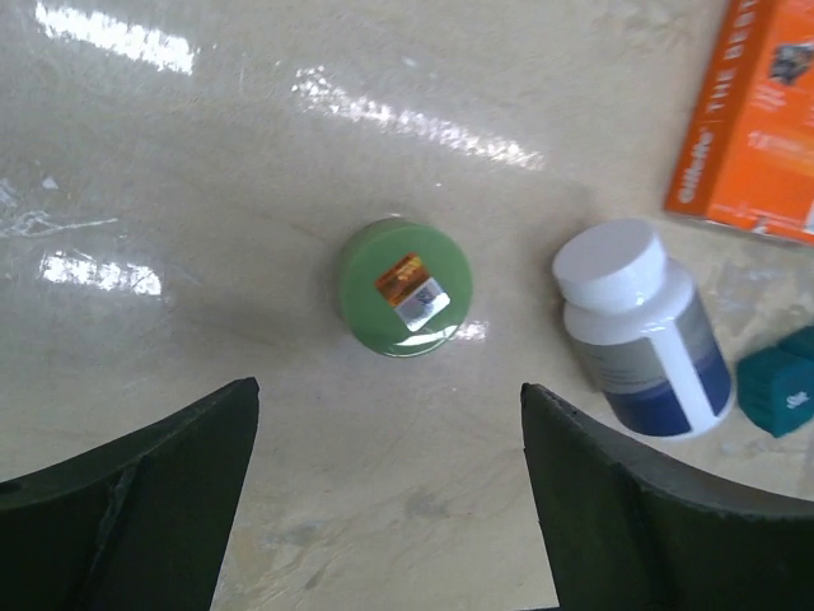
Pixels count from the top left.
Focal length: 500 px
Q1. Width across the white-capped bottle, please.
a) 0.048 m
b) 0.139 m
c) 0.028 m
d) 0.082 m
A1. a)

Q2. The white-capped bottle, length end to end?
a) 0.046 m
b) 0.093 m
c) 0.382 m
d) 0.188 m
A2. b)

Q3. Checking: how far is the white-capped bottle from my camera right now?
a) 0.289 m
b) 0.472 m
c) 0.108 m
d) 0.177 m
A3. d)

